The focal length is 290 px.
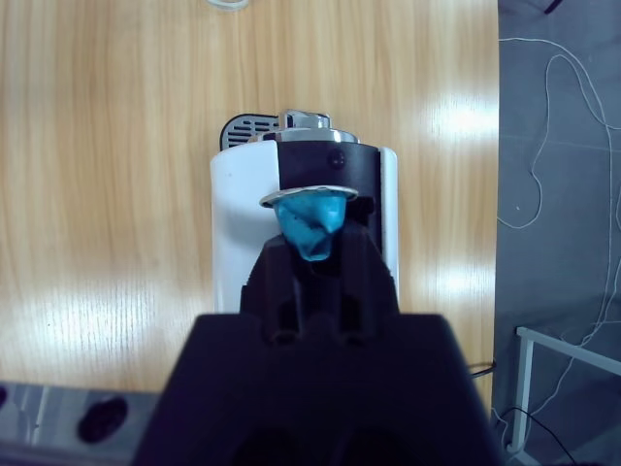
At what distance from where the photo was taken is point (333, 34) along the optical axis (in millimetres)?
343

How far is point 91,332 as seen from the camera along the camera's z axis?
283mm

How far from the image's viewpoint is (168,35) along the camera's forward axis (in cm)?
28.4

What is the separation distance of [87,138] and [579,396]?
2756 mm

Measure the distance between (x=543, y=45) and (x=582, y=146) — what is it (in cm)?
62.2

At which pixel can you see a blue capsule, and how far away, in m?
[310,221], 0.111 m

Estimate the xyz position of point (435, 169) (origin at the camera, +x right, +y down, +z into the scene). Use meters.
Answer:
(0.166, -0.110, 0.411)

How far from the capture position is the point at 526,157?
151.3 cm

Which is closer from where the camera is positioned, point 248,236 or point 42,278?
point 248,236

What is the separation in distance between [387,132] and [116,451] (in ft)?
1.590

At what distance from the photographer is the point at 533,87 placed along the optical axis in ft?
4.881

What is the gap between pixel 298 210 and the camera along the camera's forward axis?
11.3 cm

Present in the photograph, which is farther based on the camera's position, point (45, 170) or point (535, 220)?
point (535, 220)

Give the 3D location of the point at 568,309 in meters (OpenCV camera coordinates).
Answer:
(1.529, 0.383, 1.741)

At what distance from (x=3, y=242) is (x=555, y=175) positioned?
213.9 centimetres

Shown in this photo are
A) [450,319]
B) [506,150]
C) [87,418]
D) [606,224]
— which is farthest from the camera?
[606,224]

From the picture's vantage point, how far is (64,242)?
10.59 inches

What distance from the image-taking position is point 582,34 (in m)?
1.598
